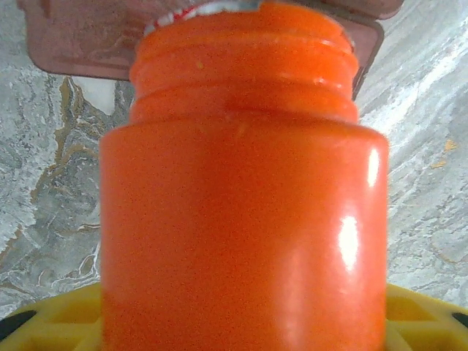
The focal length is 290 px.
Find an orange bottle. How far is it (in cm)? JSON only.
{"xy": [244, 182], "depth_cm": 4.6}
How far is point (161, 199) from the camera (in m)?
0.048
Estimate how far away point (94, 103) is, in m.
0.105
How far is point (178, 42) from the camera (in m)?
0.054
